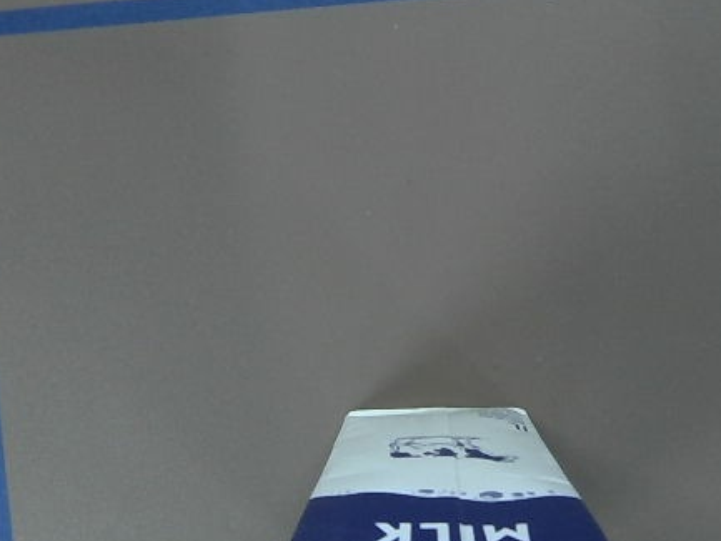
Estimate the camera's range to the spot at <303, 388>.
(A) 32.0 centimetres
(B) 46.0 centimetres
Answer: A
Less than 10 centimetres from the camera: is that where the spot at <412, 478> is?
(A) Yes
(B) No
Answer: B
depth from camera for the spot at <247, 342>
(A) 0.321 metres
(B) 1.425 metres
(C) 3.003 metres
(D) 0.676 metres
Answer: A
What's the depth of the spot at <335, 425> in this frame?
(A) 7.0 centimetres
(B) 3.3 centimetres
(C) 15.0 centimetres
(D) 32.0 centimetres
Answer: D
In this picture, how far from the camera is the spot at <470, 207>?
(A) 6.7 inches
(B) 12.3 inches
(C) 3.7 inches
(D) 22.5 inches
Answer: B
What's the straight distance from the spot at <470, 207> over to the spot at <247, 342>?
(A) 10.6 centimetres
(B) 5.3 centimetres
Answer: A
